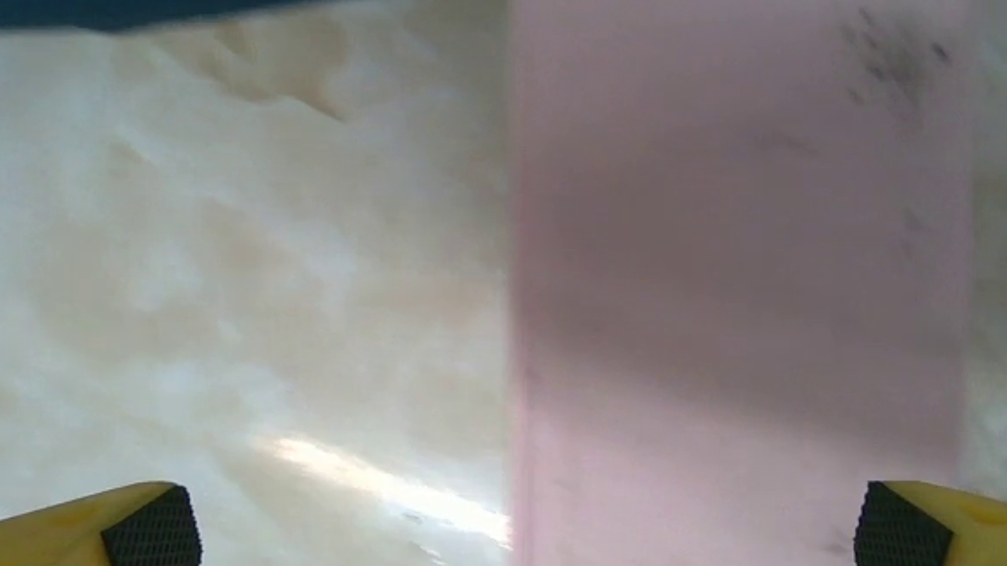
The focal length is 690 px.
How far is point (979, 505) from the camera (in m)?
0.081
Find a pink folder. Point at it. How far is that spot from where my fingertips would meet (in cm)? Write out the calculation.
Where the fingertips would meet: at (529, 517), depth ≈ 9.3 cm
Pink folder: at (743, 49), depth ≈ 16.0 cm
Ahead = object depth − fingertip depth = 16.0 − 9.3 = 6.7 cm
Right of the fingertips ≈ 5.1 cm
Down from the fingertips ≈ -8.4 cm
Straight-line distance = √(ahead² + right² + down²) = √(6.7² + 5.1² + (-8.4)²) = 11.9 cm
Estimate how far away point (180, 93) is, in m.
0.191
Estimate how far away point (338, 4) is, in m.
0.181
